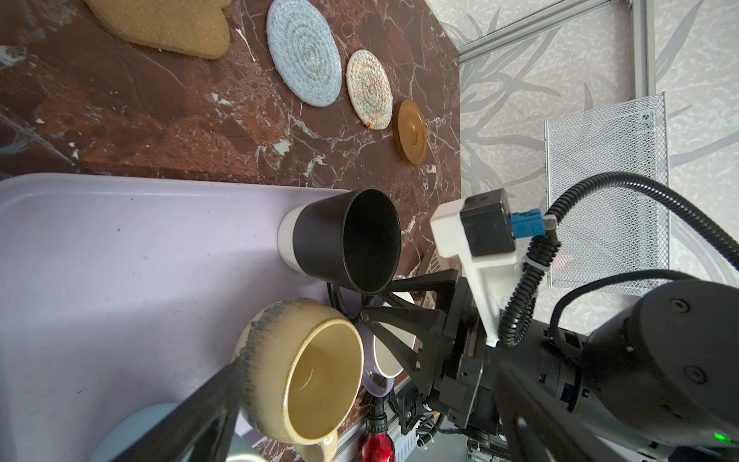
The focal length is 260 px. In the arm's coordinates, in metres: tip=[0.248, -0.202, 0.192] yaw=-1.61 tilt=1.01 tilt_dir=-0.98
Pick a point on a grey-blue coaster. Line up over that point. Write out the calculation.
Grey-blue coaster: pixel (304, 50)
Going straight down, the gripper lands at: (183, 309)
Error right in the picture ≈ 0.105 m
Error up in the picture ≈ 0.251 m
Picture right, in the arm's axes = (cos(yaw), sin(yaw)) = (cos(-1.61), sin(-1.61)) = (-0.039, -0.999)
Picture up, in the arm's axes = (-sin(yaw), cos(yaw)) = (0.999, -0.039)
Move = error right * picture right + error up * picture up = 0.105 * (-0.039, -0.999) + 0.251 * (0.999, -0.039) = (0.247, -0.115) m
Goal = tip + move = (0.248, -0.202) + (0.247, -0.115) = (0.495, -0.317) m
Distance to move = sqrt(0.247^2 + (-0.115)^2) = 0.272 m
Lined up to begin with (within 0.02 m)? 0.272 >= 0.02, so no
